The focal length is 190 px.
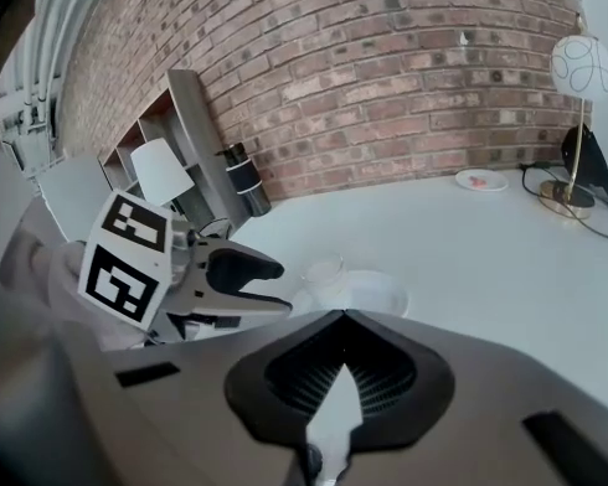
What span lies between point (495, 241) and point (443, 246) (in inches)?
4.01

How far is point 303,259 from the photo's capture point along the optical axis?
405mm

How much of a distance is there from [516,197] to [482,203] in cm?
10.5

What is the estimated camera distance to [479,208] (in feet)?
0.98

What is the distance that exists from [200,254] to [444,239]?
15.05 inches

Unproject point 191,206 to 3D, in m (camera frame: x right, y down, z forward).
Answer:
(-0.511, -0.152, 0.808)

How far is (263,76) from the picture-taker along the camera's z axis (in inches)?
17.76

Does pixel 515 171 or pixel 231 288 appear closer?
pixel 231 288

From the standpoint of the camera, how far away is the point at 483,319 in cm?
16.8

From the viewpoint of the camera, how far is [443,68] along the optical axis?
10.71 inches

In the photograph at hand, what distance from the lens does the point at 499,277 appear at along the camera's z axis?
188 millimetres

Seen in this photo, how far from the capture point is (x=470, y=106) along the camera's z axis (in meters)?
0.30

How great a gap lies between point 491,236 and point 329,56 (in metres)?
0.59

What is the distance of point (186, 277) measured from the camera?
165mm

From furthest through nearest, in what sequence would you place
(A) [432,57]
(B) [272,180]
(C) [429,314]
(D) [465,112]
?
(B) [272,180] → (D) [465,112] → (A) [432,57] → (C) [429,314]

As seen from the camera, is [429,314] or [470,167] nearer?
[429,314]

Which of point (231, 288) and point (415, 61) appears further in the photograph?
point (415, 61)

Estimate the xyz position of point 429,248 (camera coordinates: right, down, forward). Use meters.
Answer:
(0.225, 0.015, 0.292)

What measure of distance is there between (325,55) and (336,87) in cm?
9.7

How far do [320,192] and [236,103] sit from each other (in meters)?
0.43

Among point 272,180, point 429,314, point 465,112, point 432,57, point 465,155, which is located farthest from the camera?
point 272,180

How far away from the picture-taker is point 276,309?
0.18 m

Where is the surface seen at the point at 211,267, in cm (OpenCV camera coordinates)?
(-10.0, 2.7, 20.2)
